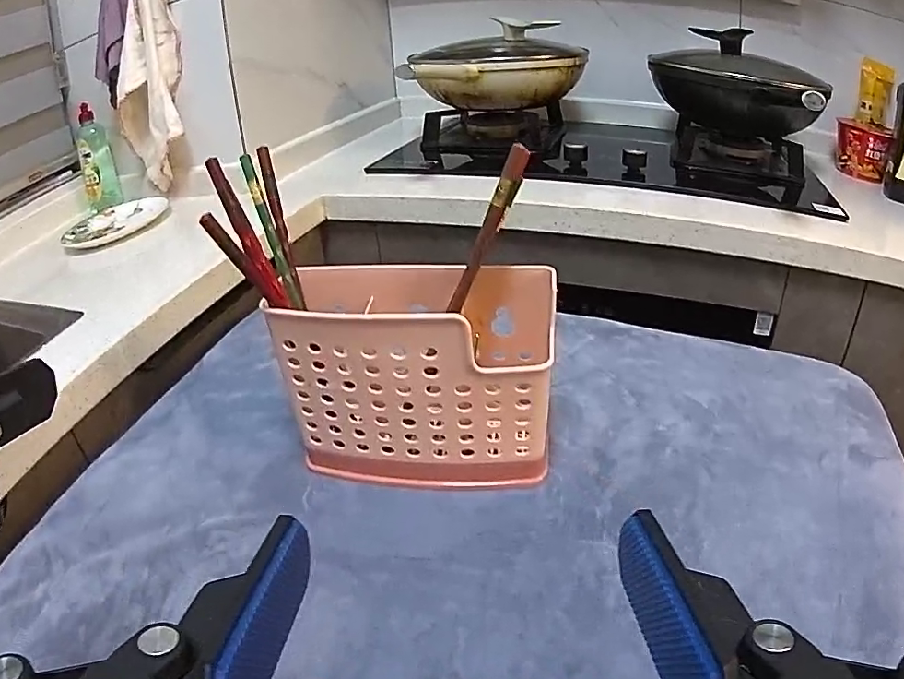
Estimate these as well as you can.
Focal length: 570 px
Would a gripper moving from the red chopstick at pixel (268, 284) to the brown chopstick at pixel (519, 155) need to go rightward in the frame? Yes.
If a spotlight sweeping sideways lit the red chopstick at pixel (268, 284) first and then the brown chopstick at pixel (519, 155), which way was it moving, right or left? Right.
